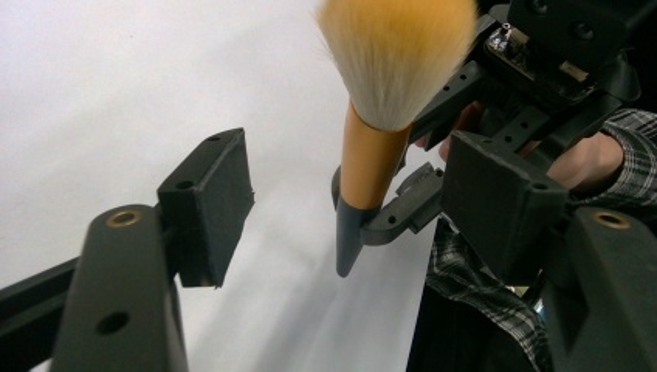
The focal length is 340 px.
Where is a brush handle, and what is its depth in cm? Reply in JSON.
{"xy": [372, 158], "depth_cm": 11.2}
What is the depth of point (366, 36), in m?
0.078
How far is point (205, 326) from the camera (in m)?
0.174
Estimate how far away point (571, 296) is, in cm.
7.1
